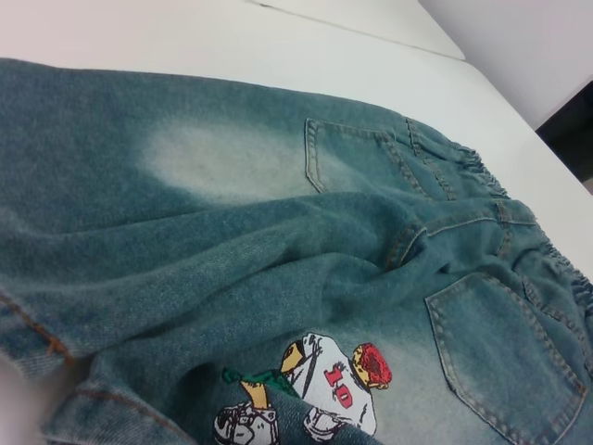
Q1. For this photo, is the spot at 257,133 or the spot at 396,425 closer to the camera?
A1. The spot at 396,425

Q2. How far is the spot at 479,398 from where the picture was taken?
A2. ~34.2 centimetres

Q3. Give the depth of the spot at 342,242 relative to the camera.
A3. ~31.2 centimetres

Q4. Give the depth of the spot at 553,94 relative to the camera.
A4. ~86.2 centimetres

